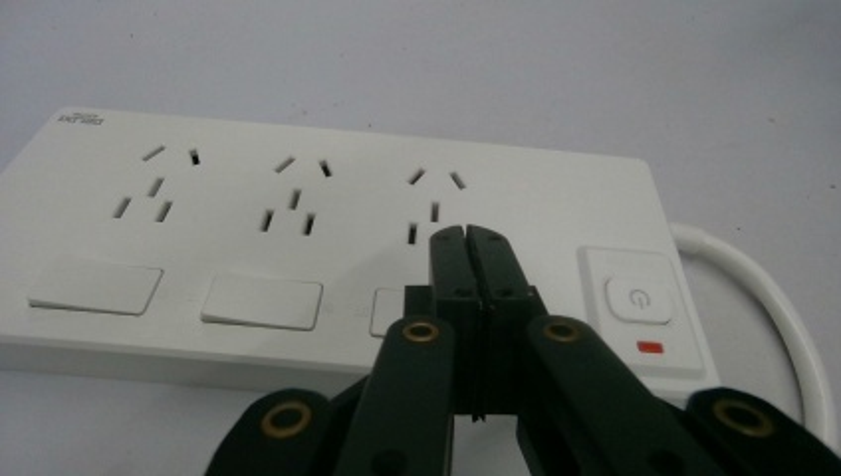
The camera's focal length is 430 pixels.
<question>If the arms must not cross, with one working from the image's left and the other from its right, which object goes to the left arm, the power button at (637, 296) or the white power strip?</question>
<answer>the white power strip</answer>
<question>Mirror the photo across its vertical centre line. From the white power strip, which way is the power button at (637, 296) now, left or right?</question>
<answer>left</answer>
